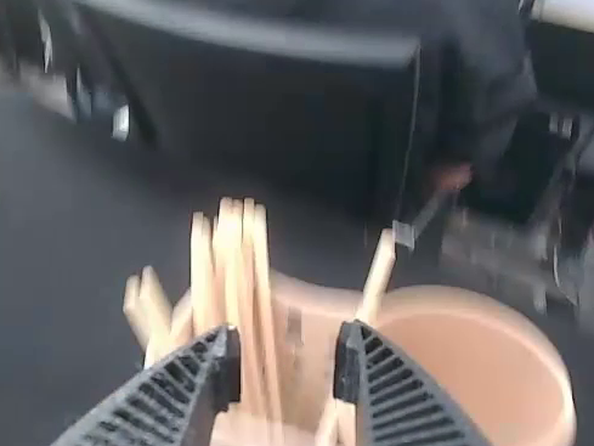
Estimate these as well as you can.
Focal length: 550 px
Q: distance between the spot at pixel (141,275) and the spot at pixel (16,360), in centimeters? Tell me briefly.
approx 10.5 cm
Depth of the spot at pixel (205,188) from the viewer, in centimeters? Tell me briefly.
Looks like 50.0 cm.
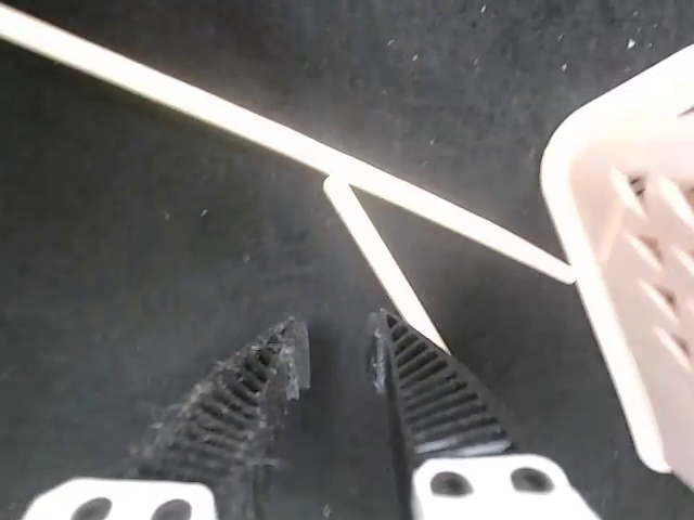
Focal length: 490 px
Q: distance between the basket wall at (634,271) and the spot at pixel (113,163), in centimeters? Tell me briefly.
approx 14.2 cm
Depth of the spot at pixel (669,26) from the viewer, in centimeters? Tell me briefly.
Looks like 14.5 cm.
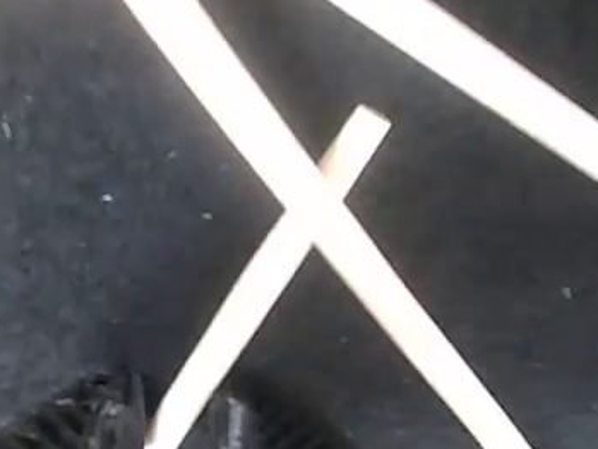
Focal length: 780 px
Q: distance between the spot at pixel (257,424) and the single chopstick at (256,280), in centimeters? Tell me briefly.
approx 2.2 cm
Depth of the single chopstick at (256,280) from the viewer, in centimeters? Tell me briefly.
Looks like 10.5 cm.
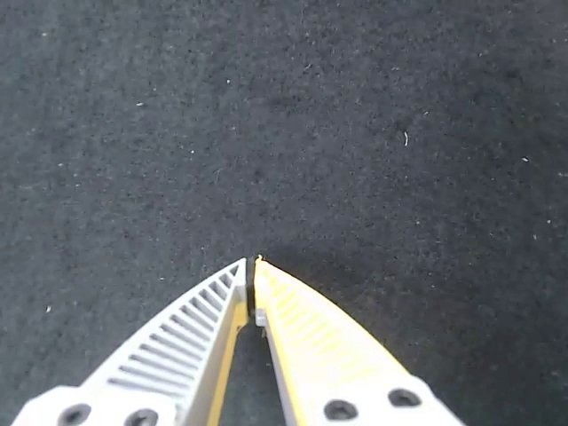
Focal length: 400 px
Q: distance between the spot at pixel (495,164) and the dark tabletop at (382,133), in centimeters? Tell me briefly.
approx 4.0 cm
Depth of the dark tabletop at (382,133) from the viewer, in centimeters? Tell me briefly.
Looks like 14.0 cm.
